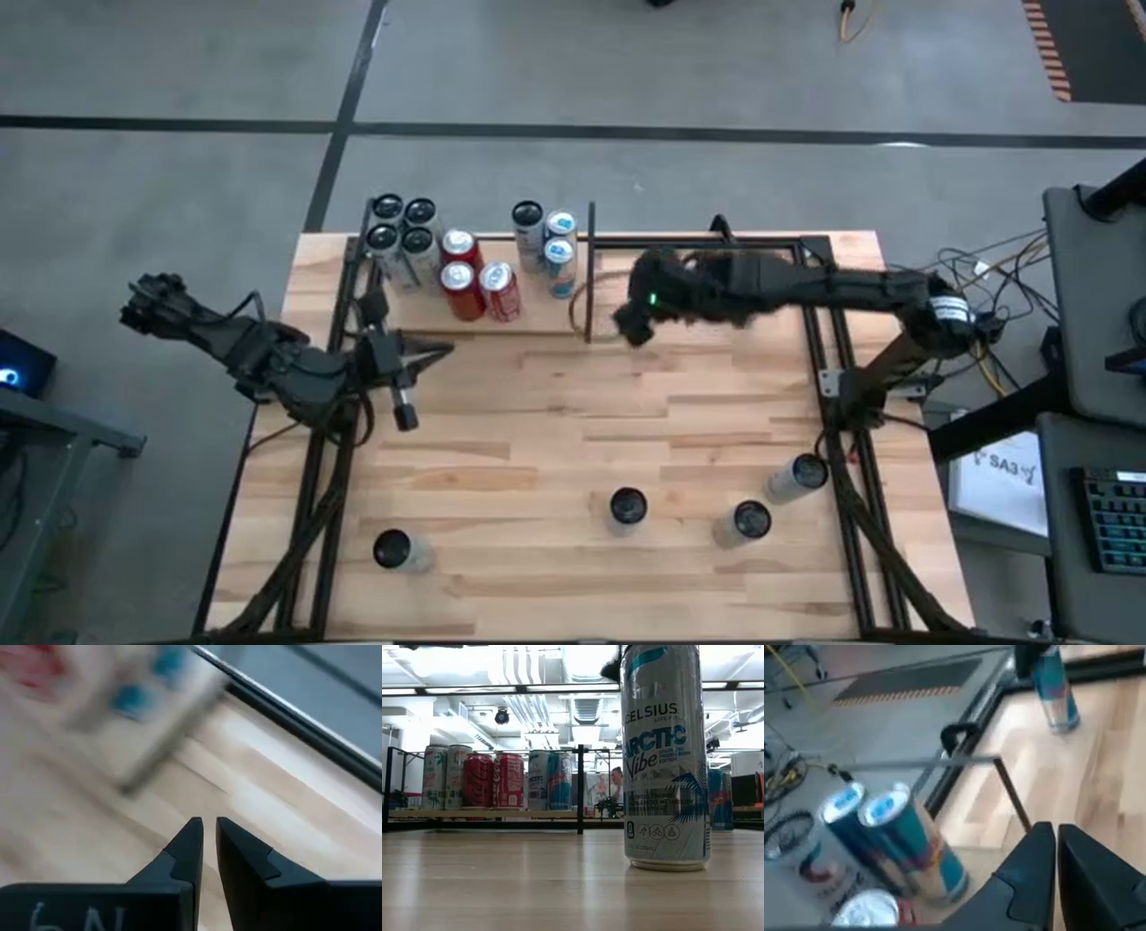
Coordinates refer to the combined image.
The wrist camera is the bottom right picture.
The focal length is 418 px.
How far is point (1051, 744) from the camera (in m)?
0.67
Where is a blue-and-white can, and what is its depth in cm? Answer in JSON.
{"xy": [1053, 690], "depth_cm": 63.1}
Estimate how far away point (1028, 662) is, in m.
0.39
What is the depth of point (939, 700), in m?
2.94
